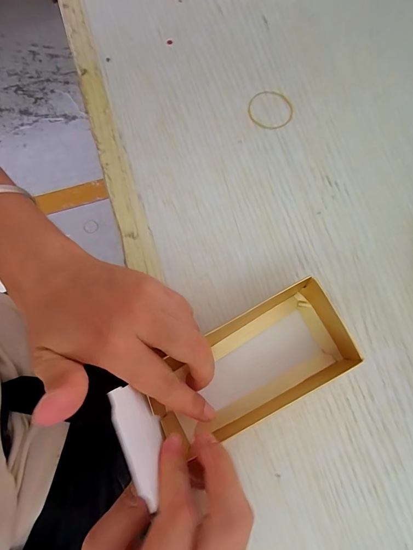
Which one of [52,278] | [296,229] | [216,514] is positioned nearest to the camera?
[216,514]

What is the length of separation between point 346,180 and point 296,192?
41 mm

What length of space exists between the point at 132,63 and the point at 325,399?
0.988 feet

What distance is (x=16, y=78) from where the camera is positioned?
3.592ft

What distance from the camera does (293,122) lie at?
24.4cm

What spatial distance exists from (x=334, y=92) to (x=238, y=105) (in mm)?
82

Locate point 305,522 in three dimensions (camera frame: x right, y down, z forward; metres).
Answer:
(0.059, 0.148, 0.182)

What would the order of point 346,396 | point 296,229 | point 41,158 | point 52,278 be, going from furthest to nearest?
1. point 41,158
2. point 296,229
3. point 346,396
4. point 52,278

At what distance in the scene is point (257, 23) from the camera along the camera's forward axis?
268 mm

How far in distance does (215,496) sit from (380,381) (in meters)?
0.132

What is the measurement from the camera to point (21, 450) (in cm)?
27.5

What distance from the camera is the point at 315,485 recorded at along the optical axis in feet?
0.613

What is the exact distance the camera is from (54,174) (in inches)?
40.94

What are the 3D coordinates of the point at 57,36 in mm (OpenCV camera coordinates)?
(-540, -863, 1108)

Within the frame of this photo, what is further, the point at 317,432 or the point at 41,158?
the point at 41,158

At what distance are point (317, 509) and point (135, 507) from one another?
111mm

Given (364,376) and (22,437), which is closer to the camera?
(364,376)

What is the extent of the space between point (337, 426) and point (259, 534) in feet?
0.260

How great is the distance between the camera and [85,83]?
0.252 meters

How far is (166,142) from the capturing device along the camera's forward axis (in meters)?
0.235

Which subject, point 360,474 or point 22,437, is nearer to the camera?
point 360,474

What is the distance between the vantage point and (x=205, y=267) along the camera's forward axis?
0.218 meters

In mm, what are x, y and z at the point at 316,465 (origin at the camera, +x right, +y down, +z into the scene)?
(68, 118, 189)
